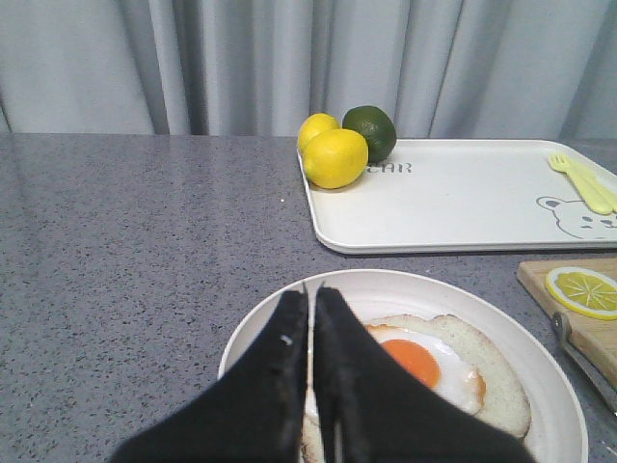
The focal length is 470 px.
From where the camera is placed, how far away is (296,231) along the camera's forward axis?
455 mm

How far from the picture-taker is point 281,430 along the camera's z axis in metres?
0.062

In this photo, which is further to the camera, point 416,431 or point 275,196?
point 275,196

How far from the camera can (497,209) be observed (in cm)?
50.4

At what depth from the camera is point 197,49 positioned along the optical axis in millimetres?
660

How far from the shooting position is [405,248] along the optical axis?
419 millimetres

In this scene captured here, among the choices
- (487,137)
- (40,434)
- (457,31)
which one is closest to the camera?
(40,434)

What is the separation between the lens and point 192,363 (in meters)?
0.307

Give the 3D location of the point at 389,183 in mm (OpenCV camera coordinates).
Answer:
(94, -31, 551)

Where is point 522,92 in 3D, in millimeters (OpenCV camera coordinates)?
(330, -183, 739)

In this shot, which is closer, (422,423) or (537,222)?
(422,423)

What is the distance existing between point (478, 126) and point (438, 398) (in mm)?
769

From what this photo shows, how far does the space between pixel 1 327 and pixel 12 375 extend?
51 mm

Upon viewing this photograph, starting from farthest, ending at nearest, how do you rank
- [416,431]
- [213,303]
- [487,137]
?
[487,137], [213,303], [416,431]

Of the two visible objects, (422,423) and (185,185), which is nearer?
(422,423)

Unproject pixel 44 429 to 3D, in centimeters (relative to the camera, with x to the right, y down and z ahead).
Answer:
(-14.5, 12.1, 26.1)

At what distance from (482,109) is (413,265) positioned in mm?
449

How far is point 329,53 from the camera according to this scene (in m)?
0.687

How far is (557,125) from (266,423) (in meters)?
0.801

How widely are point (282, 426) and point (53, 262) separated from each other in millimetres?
395

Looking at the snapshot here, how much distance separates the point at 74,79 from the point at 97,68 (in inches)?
1.47

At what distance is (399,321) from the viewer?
32.0 cm

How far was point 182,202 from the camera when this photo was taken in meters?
0.500
